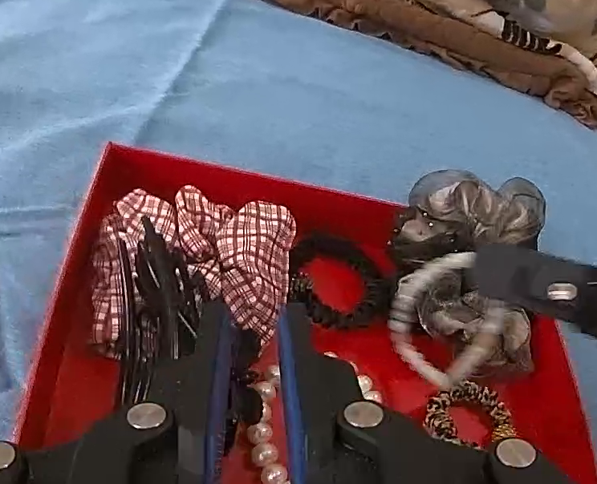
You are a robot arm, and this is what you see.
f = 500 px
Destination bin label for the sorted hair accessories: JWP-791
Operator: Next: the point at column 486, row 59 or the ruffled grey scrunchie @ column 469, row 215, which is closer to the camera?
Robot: the ruffled grey scrunchie @ column 469, row 215
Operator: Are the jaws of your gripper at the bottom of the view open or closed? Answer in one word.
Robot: Open
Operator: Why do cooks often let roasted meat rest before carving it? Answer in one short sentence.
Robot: Resting helps the meat keep more of its juices when it is cut.
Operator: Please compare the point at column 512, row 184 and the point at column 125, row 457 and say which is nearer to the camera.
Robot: the point at column 125, row 457
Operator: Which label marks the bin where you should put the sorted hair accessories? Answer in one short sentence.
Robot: The sorted hair accessories should go in the bin labelled JWP-791.
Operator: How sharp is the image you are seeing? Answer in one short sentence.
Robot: The image is a little soft, with motion blur on the pale ring at the right.
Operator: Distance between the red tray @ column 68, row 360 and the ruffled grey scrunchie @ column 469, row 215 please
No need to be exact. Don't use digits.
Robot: nineteen centimetres
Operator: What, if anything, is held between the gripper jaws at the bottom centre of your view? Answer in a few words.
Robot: Nothing visibly held
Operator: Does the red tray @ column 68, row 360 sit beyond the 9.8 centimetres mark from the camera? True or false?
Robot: true
